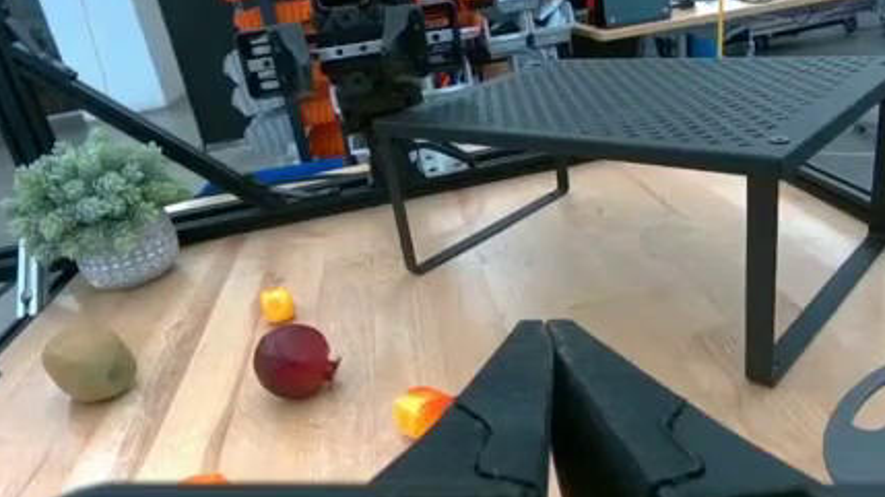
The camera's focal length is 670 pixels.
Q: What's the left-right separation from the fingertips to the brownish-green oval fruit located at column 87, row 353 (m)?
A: About 0.279 metres left.
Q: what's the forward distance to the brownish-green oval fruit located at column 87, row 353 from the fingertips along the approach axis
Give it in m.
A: I'd say 0.301 metres.
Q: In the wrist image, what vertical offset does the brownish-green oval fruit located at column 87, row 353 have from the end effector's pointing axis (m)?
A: Approximately 0.182 metres down.
